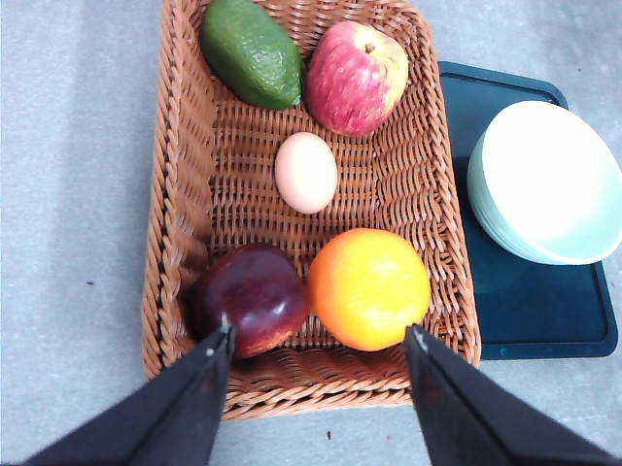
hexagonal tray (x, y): Hexagonal tray not found.
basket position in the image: (180, 194)
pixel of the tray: (525, 302)
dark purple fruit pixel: (255, 296)
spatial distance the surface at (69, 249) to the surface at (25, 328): 2.0 inches.
